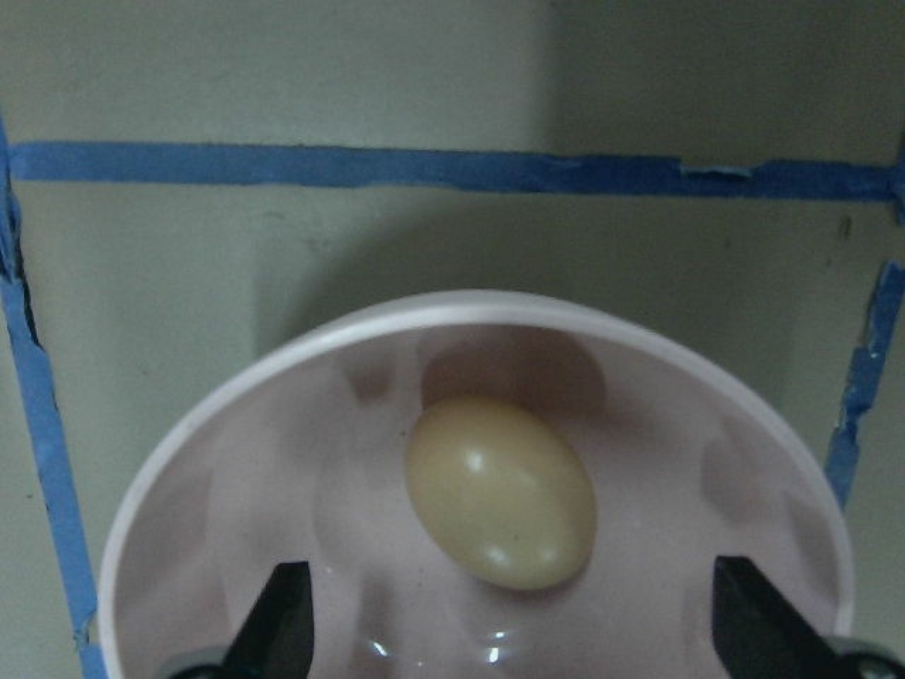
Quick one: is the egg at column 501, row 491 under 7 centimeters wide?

yes

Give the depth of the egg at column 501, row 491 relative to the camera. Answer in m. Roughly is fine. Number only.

0.16

